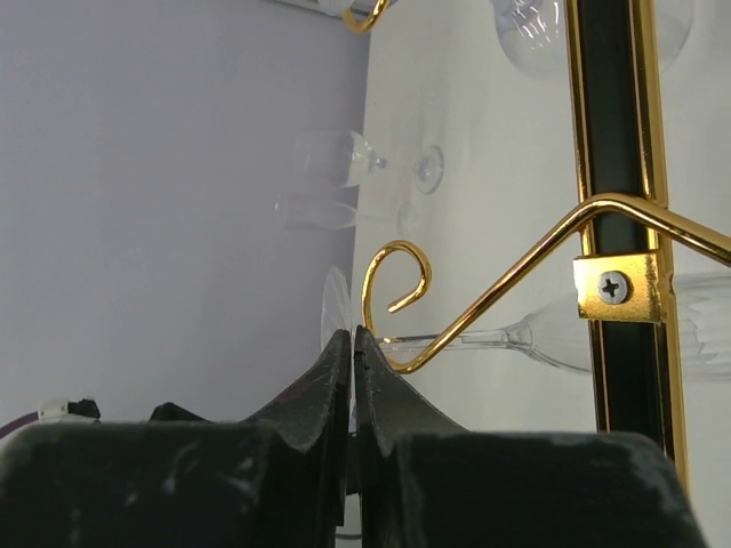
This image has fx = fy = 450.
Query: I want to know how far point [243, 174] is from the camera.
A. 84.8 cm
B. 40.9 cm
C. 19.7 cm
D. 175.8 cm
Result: A
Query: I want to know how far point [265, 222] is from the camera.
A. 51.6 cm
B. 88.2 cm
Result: B
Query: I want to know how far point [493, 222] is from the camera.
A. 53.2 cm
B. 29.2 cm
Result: A
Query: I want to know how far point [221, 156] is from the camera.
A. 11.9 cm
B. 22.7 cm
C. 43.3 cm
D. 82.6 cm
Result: D
